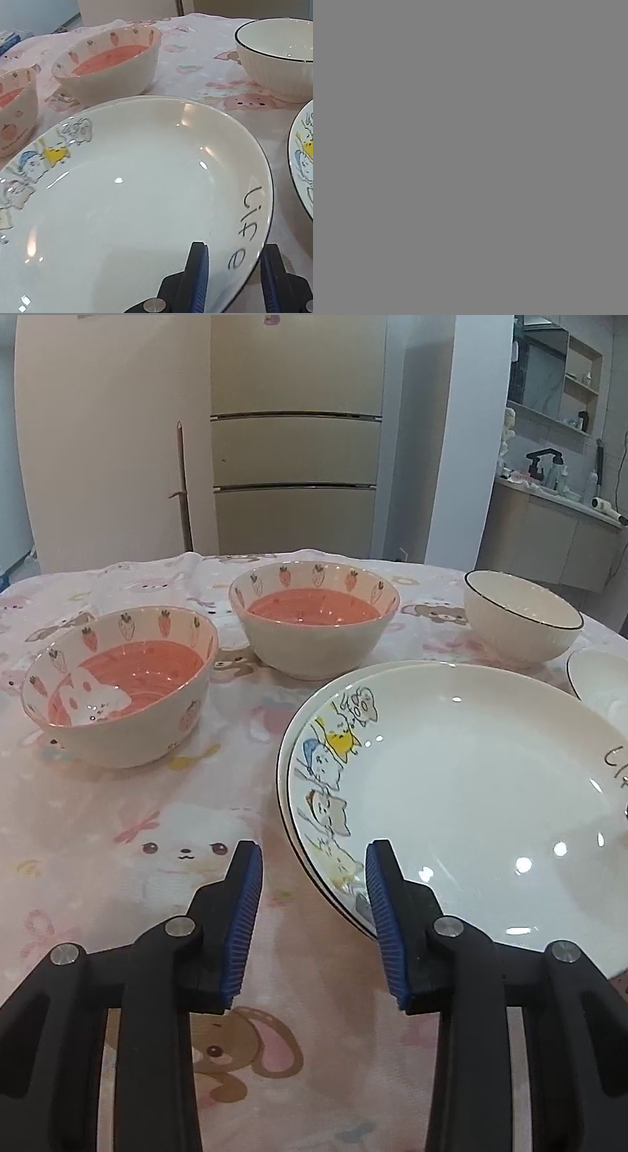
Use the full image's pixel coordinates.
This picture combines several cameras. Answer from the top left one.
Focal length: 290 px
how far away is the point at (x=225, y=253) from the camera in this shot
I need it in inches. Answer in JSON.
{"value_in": 5.4}
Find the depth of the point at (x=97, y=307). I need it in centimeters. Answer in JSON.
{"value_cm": 15.2}
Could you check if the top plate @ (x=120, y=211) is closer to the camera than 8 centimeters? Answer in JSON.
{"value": false}
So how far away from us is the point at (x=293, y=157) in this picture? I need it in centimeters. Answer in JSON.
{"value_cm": 16.3}
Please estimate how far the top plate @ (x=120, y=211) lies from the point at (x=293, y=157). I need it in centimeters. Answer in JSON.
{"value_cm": 12.1}
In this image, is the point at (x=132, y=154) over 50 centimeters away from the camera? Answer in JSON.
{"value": false}
